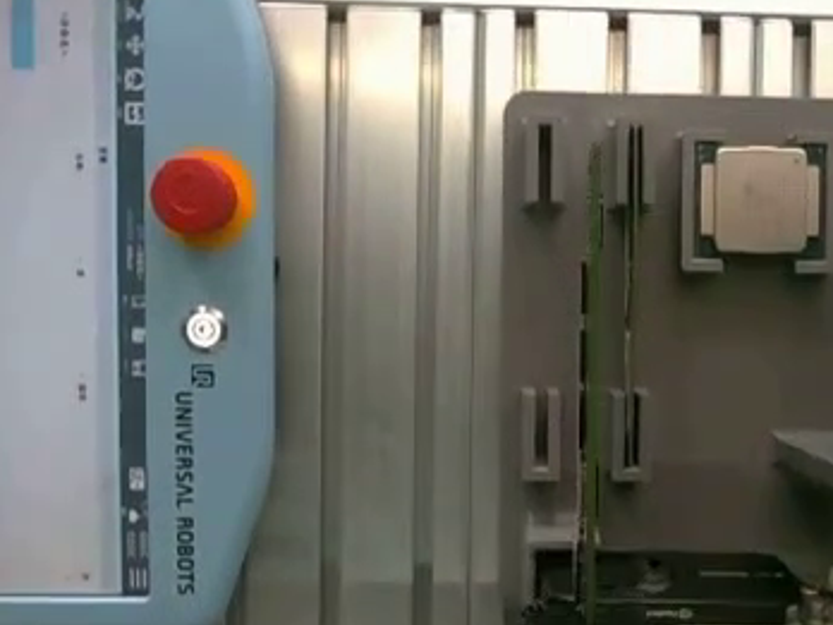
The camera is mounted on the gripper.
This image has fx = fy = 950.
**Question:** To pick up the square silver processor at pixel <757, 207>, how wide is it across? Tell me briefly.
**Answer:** Around 4.9 centimeters across.

